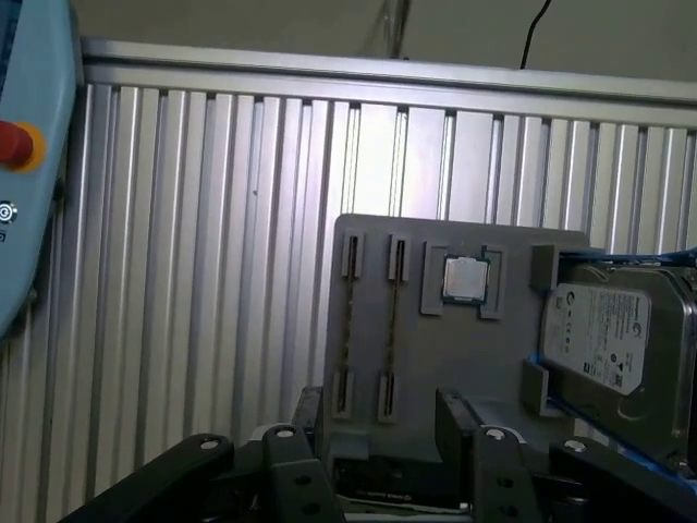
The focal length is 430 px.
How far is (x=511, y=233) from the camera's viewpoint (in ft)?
1.132

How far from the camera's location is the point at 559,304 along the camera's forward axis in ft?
1.036

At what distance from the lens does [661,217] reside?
0.351 meters

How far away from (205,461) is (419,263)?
26.9cm

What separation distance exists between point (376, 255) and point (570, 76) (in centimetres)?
21.6

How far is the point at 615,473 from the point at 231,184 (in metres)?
0.325

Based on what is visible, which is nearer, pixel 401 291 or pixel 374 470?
pixel 374 470

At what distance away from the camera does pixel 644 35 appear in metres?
0.422

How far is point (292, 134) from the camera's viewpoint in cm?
35.4

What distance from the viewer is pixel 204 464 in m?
0.093

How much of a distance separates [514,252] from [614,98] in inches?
6.08

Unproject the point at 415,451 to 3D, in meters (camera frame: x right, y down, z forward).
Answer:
(0.054, 0.151, 0.350)

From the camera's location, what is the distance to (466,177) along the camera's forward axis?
35.2 centimetres

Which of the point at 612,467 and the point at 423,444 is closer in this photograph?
the point at 612,467

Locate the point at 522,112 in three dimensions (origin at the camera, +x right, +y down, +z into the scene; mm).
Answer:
(142, -125, 350)

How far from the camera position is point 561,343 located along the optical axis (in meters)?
0.310

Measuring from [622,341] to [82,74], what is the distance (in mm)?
420

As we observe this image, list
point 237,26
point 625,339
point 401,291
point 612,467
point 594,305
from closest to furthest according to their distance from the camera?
point 612,467 → point 625,339 → point 594,305 → point 401,291 → point 237,26

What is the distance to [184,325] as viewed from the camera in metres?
0.356

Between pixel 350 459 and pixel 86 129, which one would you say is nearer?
pixel 350 459

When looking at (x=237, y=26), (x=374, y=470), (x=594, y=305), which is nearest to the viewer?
(x=594, y=305)

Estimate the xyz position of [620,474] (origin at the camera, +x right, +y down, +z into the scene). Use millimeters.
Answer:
(58, 45, 92)

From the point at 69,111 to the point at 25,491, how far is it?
1.032ft
